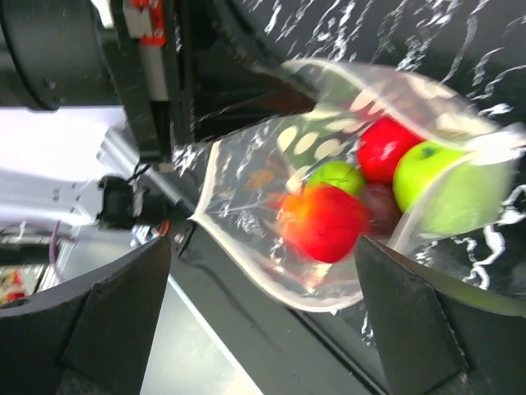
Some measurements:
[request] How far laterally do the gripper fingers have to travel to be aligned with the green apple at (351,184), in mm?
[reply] 85 millimeters right
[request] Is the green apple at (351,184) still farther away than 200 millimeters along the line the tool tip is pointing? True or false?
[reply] False
